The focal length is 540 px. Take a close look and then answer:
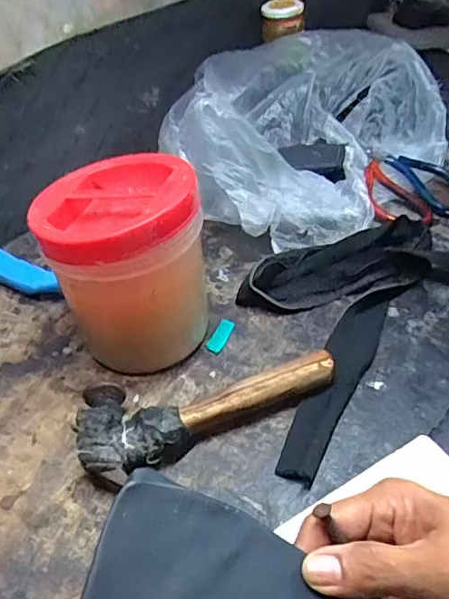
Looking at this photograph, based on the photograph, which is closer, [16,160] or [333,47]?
[16,160]

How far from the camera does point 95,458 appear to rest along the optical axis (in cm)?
35.7

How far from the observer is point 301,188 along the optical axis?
1.696ft

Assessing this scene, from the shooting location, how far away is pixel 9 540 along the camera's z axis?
353 millimetres

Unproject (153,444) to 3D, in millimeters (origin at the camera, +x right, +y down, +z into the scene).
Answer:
(-48, 98, 366)

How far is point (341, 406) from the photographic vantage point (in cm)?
39.5

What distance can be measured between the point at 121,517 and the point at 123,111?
23.09 inches

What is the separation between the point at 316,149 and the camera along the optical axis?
0.618 metres

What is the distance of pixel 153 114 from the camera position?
730 millimetres

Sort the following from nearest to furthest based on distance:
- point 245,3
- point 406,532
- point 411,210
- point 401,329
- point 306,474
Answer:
point 406,532 < point 306,474 < point 401,329 < point 411,210 < point 245,3

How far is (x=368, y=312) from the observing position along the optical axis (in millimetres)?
471

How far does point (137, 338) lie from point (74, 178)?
0.442 feet

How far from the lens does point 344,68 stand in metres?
0.677

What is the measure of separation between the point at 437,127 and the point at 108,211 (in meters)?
0.415

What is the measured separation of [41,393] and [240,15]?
0.586m

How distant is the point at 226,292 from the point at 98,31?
33.4 cm

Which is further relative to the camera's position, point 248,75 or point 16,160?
point 248,75

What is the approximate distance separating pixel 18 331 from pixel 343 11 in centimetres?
87.0

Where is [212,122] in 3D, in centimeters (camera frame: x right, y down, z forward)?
(-1.0, -15.5, 47.9)

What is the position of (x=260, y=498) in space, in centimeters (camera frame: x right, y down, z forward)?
(2.4, 13.2, 35.8)

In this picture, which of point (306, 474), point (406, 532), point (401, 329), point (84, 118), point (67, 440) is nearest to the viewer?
point (406, 532)

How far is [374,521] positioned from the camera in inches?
9.63

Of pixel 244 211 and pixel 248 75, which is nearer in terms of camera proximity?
pixel 244 211
